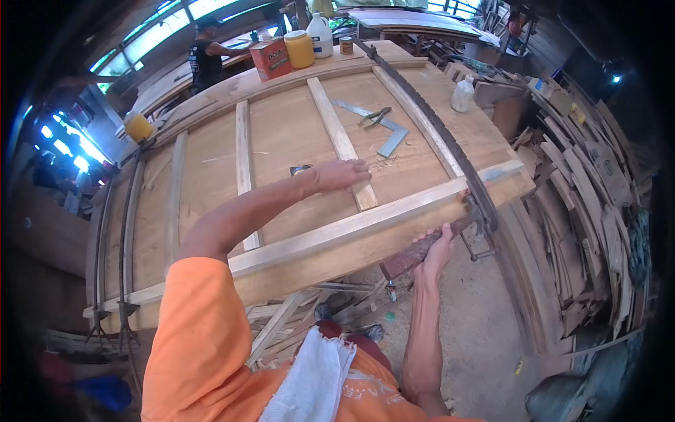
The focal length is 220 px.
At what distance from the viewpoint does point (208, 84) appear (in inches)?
60.01

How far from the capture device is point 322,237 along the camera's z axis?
0.48 meters

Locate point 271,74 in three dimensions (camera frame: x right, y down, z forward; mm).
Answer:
(-344, -775, 883)

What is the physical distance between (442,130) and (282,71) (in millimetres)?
910

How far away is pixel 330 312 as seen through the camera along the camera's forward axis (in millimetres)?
1443

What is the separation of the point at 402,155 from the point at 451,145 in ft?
0.51

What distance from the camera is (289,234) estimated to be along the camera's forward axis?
1.753ft

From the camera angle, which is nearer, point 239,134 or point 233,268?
point 233,268

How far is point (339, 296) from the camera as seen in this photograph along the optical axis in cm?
148.0

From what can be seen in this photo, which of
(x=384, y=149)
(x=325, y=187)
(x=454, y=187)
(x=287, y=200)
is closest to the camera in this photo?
(x=287, y=200)

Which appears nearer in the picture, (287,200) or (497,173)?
(287,200)

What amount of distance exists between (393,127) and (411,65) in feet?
1.67

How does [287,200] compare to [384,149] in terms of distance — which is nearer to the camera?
[287,200]

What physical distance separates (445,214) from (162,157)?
43.30 inches

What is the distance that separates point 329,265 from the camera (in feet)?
1.66

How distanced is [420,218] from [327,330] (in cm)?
70.6

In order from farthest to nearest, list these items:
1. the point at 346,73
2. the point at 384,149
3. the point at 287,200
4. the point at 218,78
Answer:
the point at 218,78
the point at 346,73
the point at 384,149
the point at 287,200

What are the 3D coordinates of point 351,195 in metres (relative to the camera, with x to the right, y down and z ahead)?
(0.036, -0.075, 0.556)

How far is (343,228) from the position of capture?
48.3 cm

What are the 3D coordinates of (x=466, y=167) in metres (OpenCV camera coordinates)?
(0.358, -0.158, 0.512)

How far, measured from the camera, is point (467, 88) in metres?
0.57

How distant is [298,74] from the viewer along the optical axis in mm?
761

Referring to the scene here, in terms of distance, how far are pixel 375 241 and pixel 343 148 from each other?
270mm
